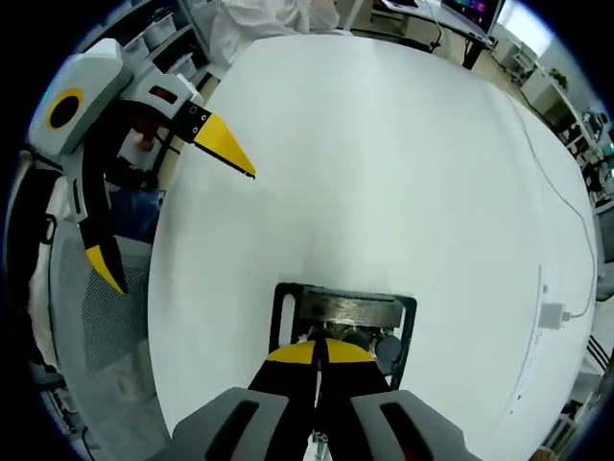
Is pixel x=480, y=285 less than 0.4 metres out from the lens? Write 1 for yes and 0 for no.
1
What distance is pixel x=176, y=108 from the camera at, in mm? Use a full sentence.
Pixel x=176, y=108 appears at a camera distance of 78 millimetres.
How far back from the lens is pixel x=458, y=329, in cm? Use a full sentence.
Pixel x=458, y=329 sits 17.2 centimetres from the camera.
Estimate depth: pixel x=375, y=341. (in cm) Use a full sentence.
The camera sees pixel x=375, y=341 at a depth of 12.6 centimetres.
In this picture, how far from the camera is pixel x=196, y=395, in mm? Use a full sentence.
Pixel x=196, y=395 lies at roughly 173 millimetres from the camera.
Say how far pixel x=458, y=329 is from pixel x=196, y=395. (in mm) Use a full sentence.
The direct distance between pixel x=458, y=329 and pixel x=196, y=395 works out to 327 millimetres.
